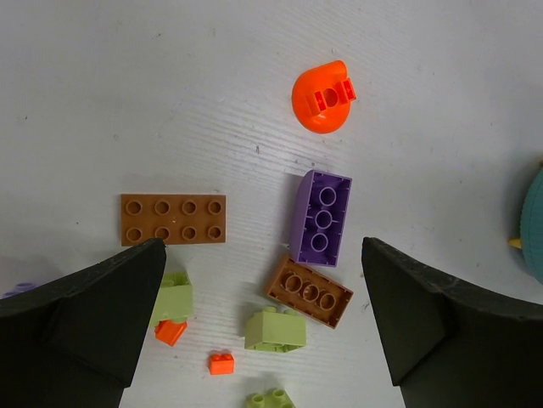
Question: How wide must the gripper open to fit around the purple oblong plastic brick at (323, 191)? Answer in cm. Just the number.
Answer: 3.6

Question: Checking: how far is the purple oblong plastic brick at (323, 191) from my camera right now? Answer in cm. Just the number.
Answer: 23.3

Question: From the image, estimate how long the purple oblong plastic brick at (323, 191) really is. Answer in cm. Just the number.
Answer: 6.3

